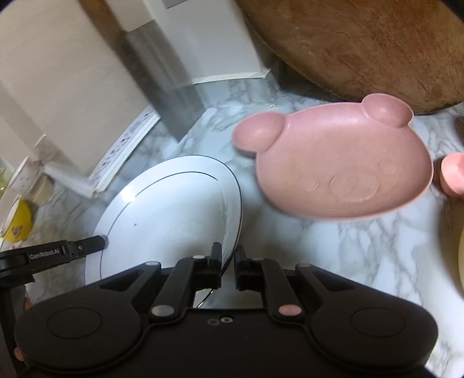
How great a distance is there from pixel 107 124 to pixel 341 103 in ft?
1.01

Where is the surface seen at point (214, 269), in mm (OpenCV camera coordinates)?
(-6, 33, 98)

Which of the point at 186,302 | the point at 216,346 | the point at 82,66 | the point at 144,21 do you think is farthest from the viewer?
the point at 144,21

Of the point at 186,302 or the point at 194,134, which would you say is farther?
the point at 194,134

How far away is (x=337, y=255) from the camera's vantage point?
6.63 inches

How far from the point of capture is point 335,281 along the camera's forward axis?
7.2cm

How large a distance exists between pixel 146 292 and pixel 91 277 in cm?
16.2

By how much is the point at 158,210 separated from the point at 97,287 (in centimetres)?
16.5

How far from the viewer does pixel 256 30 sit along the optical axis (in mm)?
210

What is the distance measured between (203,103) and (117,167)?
0.653 ft

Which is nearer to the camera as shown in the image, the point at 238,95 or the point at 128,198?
the point at 128,198

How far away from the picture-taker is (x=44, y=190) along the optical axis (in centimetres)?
43.9

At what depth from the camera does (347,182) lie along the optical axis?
0.20 meters

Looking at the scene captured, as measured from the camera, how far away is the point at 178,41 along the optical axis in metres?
0.28

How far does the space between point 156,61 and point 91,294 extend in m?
0.32

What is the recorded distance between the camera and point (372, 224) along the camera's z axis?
0.556 ft

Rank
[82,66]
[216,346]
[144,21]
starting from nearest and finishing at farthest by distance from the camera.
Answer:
[216,346], [82,66], [144,21]

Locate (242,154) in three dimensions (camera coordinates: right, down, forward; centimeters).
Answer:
(2.0, -5.6, 27.7)

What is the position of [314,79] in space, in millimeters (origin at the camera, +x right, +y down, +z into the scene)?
(119, -161, 247)

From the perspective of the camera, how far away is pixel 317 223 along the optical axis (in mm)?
192

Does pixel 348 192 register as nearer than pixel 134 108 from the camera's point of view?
Yes

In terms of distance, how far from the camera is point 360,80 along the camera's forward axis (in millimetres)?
216

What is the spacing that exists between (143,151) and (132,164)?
2.7 centimetres
